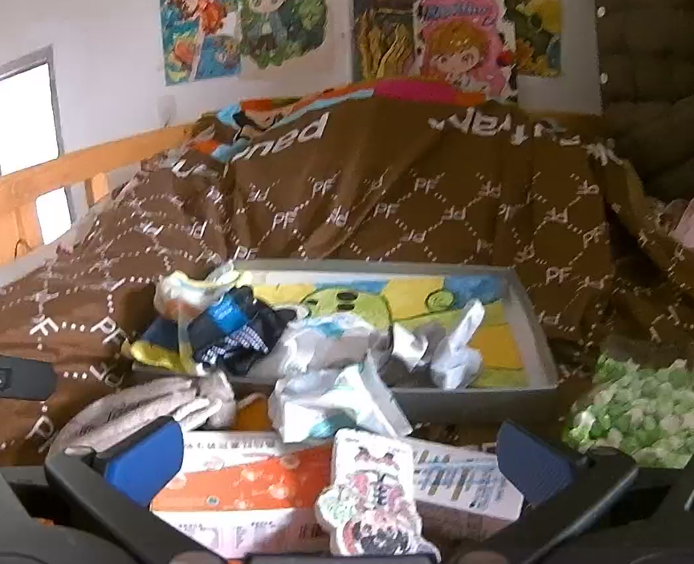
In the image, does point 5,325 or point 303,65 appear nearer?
point 5,325

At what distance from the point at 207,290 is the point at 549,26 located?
3.489ft

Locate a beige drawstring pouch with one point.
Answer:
(149,413)

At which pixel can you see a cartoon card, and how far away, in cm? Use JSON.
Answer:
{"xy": [374, 499], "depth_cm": 26.6}

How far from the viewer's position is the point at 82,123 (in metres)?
1.425

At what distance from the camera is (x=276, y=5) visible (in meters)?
1.159

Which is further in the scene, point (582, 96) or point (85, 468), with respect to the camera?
point (582, 96)

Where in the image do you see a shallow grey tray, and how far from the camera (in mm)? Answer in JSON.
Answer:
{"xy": [531, 321], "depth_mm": 453}

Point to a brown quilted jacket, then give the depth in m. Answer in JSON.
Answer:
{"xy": [666, 42], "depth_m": 0.644}

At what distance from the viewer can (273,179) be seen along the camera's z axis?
2.496ft

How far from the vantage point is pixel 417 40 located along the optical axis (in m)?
1.104

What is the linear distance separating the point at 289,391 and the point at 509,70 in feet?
3.473

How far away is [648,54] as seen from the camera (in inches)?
27.28

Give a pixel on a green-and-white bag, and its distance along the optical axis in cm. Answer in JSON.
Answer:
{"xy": [653, 413], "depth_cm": 27.8}

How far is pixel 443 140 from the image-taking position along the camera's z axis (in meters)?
0.758

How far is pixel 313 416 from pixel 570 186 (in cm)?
53.8

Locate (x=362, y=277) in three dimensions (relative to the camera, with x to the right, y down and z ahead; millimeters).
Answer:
(19, -6, 601)

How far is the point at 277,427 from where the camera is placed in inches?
12.07

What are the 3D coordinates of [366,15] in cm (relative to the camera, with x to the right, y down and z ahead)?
(5.2, -67.9, 112.2)

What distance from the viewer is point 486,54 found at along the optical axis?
108.6cm

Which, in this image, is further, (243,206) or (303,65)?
(303,65)

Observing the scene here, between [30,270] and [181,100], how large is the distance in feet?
3.005
